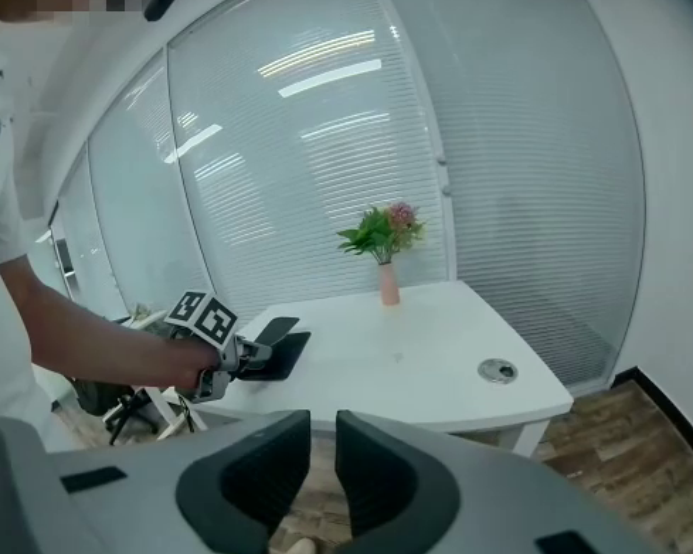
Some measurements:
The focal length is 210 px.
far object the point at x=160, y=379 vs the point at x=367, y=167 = point at x=367, y=167
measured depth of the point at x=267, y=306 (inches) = 38.7
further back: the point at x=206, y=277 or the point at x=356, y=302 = point at x=206, y=277
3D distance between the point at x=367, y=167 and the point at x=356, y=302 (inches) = 19.6
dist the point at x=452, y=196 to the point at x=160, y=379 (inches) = 36.4
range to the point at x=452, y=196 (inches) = 28.7
